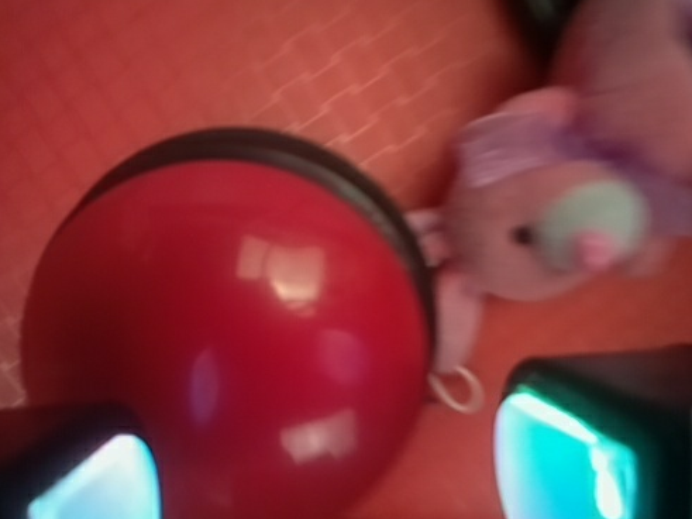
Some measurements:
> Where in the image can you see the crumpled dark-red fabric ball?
no crumpled dark-red fabric ball in this image
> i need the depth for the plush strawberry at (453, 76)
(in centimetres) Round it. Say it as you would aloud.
can't see any plush strawberry
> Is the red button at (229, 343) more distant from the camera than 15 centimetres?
no
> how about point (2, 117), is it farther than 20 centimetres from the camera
no
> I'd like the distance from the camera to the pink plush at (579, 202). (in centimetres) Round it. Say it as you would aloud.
eight centimetres
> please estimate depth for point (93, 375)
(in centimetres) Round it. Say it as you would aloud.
seven centimetres
